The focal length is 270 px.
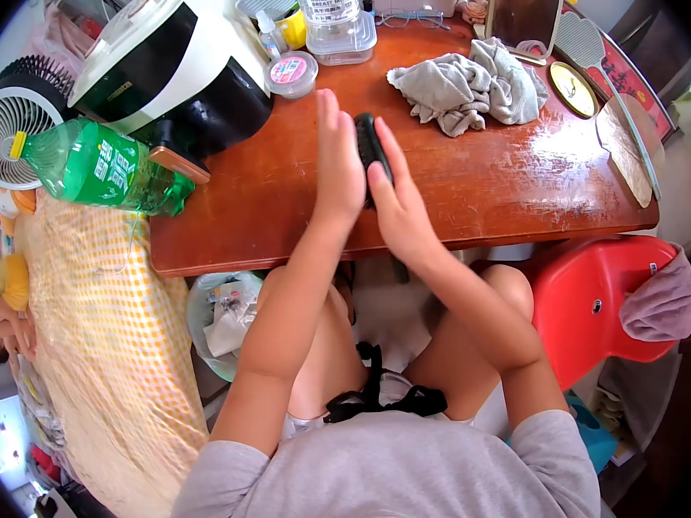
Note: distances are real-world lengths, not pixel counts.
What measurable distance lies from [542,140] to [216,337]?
81.0cm

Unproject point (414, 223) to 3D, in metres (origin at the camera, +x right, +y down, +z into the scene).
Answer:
(0.066, -0.034, 0.245)

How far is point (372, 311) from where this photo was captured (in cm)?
77.4

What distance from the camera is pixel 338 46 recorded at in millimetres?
314

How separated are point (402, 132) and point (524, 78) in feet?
0.791

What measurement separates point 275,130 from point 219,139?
0.098 m

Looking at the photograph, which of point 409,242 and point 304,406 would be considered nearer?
point 409,242

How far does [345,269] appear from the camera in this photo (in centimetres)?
74.9

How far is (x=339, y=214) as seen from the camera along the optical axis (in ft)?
0.811

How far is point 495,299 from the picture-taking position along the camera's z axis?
25.8 cm

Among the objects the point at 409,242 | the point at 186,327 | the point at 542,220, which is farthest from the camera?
the point at 186,327

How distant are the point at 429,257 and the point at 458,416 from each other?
14.52 inches

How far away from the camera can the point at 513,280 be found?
1.049 feet

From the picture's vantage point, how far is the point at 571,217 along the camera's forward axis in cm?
32.2

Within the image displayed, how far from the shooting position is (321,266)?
26.9cm

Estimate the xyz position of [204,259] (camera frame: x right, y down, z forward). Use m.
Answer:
(-0.231, 0.001, 0.391)

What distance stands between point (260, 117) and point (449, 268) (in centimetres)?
35.8

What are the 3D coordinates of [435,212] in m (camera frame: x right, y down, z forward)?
(0.124, -0.064, 0.349)

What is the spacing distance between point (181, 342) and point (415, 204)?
1.893ft

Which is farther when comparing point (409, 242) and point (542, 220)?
point (542, 220)

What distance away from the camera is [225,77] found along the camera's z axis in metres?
0.269

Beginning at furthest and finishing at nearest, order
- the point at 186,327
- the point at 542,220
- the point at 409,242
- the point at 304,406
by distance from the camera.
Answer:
1. the point at 186,327
2. the point at 304,406
3. the point at 542,220
4. the point at 409,242
